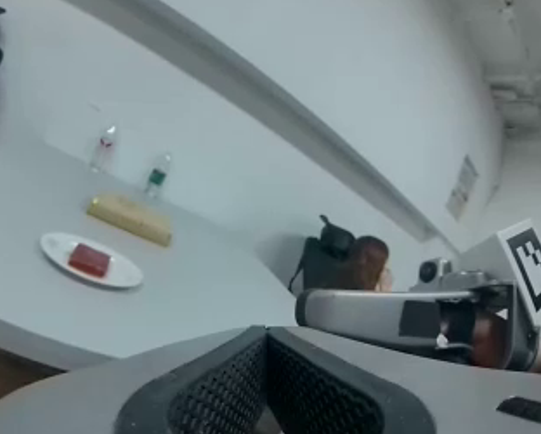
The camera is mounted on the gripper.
[request] How far is the plate at column 120, row 276 from the spot at pixel column 344, row 221 (inches)?
[reply] 61.8
[request] Compared with the meat at column 89, row 261, is the spot at pixel column 214, row 164 closer to the camera? Return a boolean.
[reply] False
[request] Is the camera closer to the spot at pixel column 254, row 72 than to the plate at column 120, row 276? Return a boolean.
[reply] False
[request] How much distance separates the camera from the spot at pixel column 217, row 11 (inches)?
[reply] 35.4
